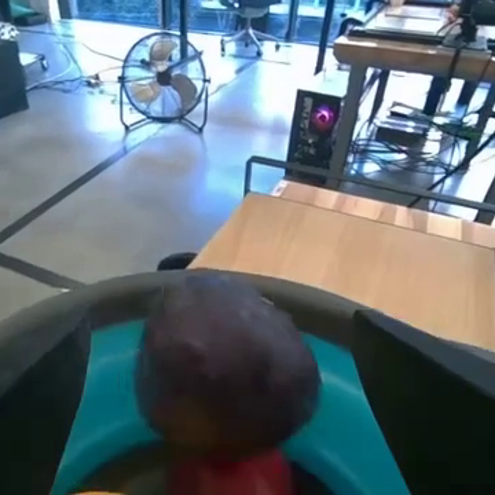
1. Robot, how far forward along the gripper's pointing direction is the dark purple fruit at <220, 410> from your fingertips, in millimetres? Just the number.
7
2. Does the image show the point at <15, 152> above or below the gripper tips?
Above
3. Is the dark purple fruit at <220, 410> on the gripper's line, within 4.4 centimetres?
Yep
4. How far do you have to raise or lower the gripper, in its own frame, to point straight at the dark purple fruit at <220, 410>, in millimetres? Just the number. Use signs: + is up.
-30
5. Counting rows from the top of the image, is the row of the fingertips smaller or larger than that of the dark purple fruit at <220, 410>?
Smaller
